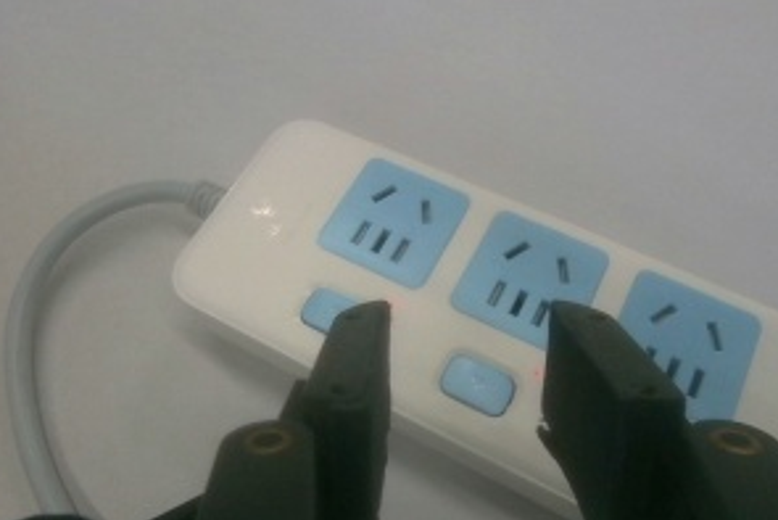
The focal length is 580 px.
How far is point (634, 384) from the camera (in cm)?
7.4
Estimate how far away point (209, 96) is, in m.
0.220
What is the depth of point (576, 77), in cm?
21.7
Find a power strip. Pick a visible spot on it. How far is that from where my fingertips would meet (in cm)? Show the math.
Where the fingertips would meet: at (463, 342), depth ≈ 11.2 cm
Power strip: at (344, 225), depth ≈ 16.2 cm
Forward = object depth − fingertip depth = 16.2 − 11.2 = 5.0 cm
Right of the fingertips ≈ -3.0 cm
Down from the fingertips ≈ -3.0 cm
Total distance = √(forward² + right² + down²) = √(5.0² + (-3.0)² + (-3.0)²) = 6.6 cm
